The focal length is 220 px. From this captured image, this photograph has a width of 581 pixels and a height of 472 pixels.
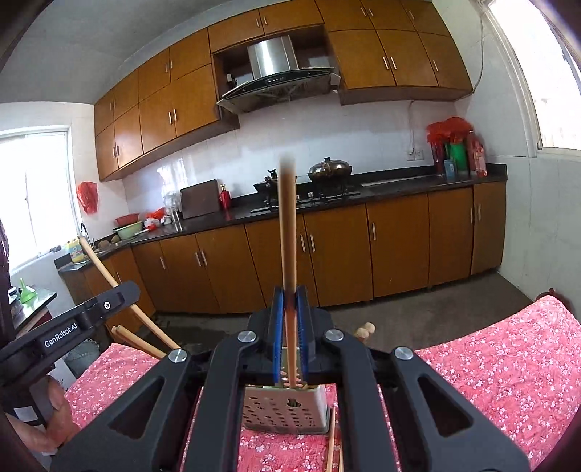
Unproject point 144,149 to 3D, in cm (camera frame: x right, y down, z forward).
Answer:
(-130.6, -77.4, 159.9)

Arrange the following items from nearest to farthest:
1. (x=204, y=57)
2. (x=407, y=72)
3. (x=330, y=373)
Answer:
(x=330, y=373) → (x=407, y=72) → (x=204, y=57)

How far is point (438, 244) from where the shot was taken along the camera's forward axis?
50.15 inches

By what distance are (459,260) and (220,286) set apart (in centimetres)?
178.0

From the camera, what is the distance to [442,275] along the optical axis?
52.45 inches

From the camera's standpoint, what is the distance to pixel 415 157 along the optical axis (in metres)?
1.652

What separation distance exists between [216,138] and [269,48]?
0.952 m

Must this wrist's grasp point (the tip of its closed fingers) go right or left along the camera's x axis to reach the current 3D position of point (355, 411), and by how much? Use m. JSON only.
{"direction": "right", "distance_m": 0.016}

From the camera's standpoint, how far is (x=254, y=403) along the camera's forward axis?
0.686 feet

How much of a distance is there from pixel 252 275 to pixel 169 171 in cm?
146.3

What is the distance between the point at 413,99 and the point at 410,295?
166.0 centimetres

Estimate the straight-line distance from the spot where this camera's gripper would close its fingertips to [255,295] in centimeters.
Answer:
151.1

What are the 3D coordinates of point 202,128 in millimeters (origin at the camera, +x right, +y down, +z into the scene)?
(-686, -839, 1511)

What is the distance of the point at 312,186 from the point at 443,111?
1496mm

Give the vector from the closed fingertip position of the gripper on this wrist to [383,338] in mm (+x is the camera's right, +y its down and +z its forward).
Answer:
(551, 571, 1011)

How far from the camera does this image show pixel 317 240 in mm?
1388

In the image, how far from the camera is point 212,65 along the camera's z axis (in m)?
1.317

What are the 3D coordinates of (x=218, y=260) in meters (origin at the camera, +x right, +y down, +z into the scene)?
(-0.507, 0.177, 1.527)

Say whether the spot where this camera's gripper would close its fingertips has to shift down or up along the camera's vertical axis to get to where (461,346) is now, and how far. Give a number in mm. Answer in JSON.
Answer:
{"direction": "down", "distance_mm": 175}

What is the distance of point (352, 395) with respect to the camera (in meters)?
0.049

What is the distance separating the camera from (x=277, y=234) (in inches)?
55.58

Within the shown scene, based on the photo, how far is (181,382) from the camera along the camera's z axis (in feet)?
0.176

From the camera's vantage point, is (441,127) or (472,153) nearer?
(472,153)

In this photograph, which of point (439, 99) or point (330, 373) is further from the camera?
point (439, 99)

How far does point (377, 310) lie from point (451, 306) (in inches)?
21.55

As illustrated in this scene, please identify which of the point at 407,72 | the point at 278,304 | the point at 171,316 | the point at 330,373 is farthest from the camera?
the point at 171,316
